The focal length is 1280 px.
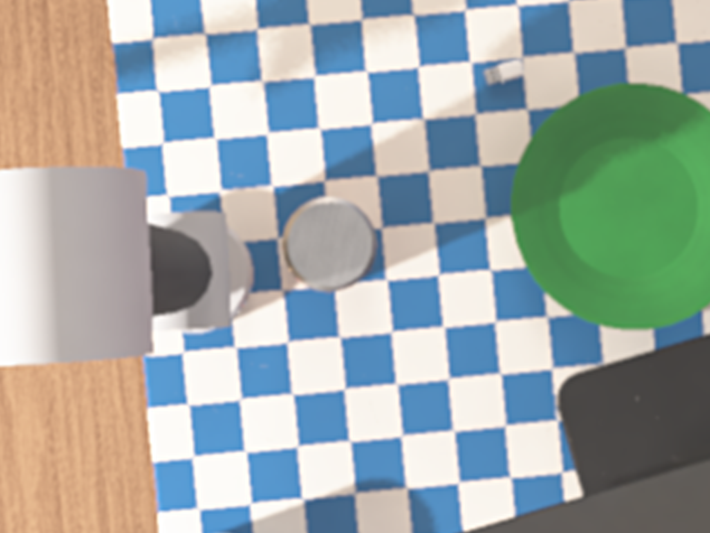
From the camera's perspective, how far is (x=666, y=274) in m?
1.111

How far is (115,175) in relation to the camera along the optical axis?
0.544 meters

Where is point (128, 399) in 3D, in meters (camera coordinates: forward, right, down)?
(1.803, -0.321, 0.189)

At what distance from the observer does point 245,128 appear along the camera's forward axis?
43.39 inches

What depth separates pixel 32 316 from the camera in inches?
20.85

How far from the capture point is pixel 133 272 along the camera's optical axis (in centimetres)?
55.0

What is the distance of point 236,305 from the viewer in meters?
1.065

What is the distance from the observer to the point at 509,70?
43.47 inches

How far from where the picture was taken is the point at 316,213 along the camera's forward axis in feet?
3.261

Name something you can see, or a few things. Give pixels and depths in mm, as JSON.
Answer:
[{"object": "plate", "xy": [632, 207], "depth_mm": 1113}]
